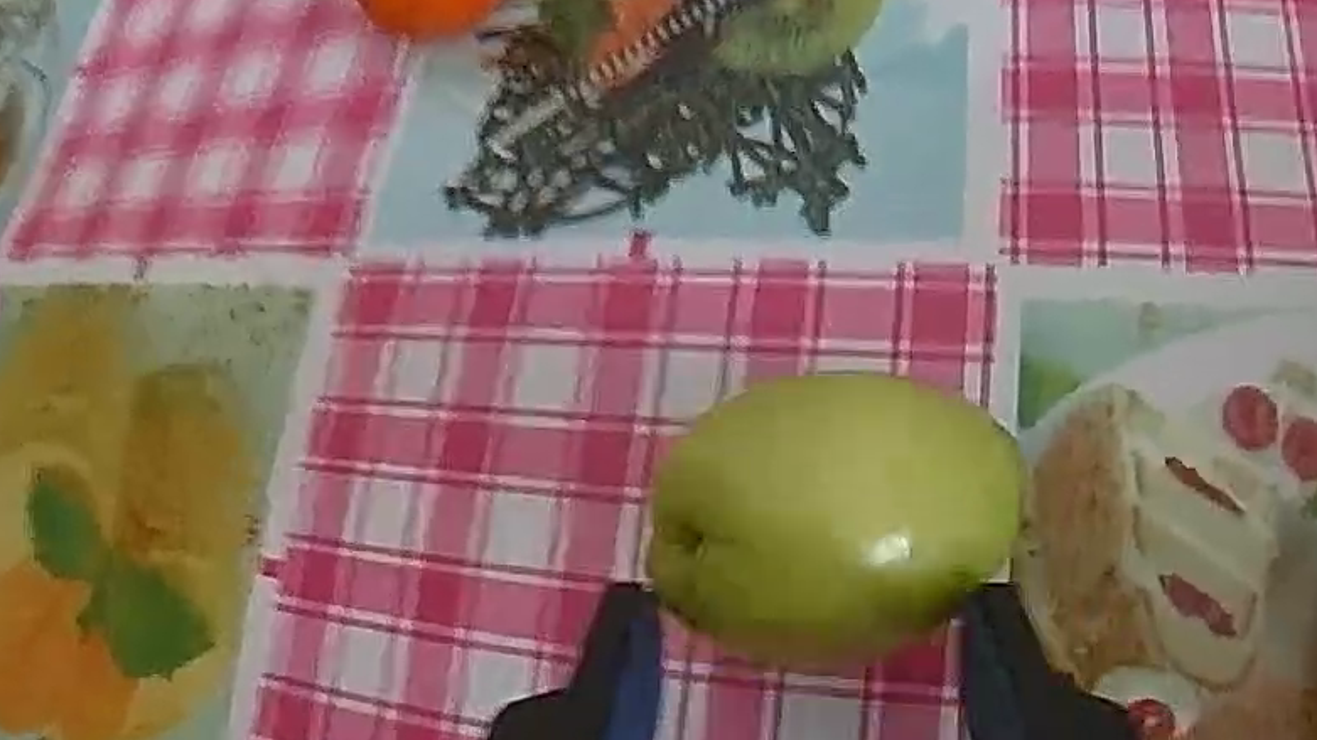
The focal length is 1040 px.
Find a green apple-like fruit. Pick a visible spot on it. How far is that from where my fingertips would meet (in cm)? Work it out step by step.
Where the fingertips would meet: pixel (808, 631), depth ≈ 12.9 cm
Green apple-like fruit: pixel (827, 516), depth ≈ 11.2 cm
Forward = object depth − fingertip depth = 11.2 − 12.9 = -1.7 cm
Right of the fingertips ≈ 0.2 cm
Down from the fingertips ≈ -1.8 cm
Total distance = √(forward² + right² + down²) = √((-1.7)² + 0.2² + (-1.8)²) = 2.5 cm
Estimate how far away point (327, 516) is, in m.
0.171
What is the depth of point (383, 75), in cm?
20.8
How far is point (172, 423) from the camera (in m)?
0.185
